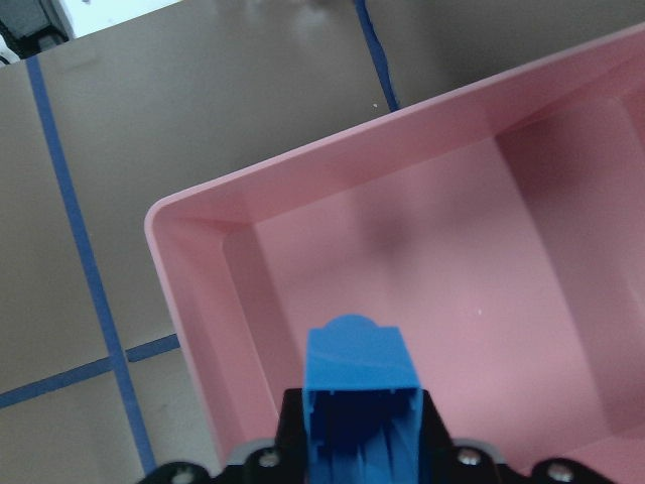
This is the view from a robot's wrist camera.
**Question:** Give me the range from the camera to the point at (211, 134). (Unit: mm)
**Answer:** Somewhere near 355 millimetres.

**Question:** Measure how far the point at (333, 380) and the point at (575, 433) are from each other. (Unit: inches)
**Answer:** roughly 10.8 inches

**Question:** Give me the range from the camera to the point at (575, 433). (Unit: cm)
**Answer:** The point at (575, 433) sits about 32.2 centimetres away.

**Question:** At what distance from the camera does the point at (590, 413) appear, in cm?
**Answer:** Depth: 32.3 centimetres.

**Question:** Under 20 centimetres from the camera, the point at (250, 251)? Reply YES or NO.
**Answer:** NO

